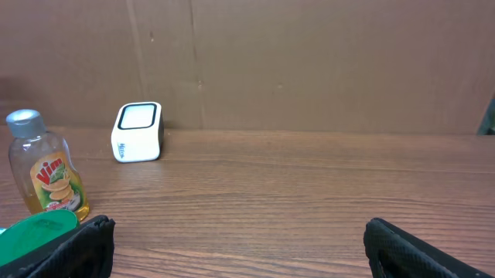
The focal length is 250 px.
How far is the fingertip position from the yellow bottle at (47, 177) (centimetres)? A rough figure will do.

32

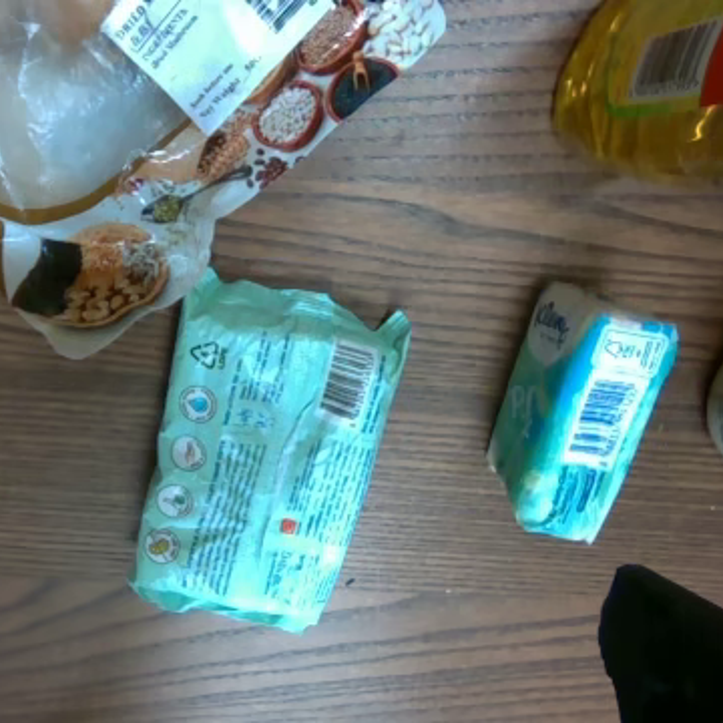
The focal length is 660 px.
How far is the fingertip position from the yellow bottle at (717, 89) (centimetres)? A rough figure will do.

14

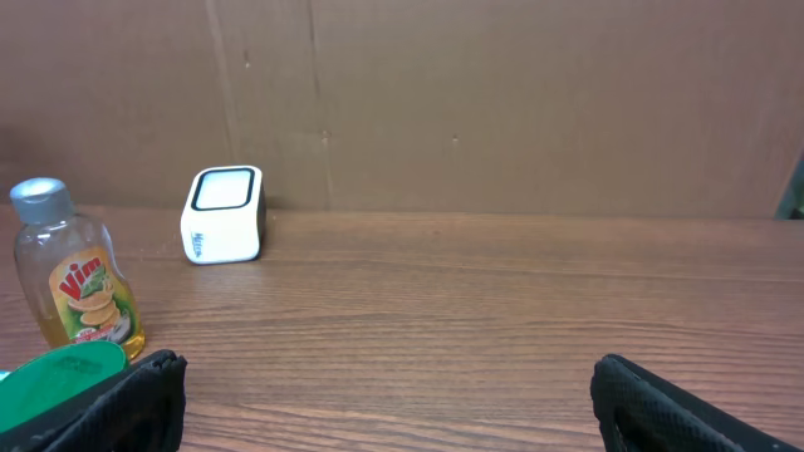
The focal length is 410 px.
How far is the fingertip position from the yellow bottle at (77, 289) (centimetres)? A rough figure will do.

32

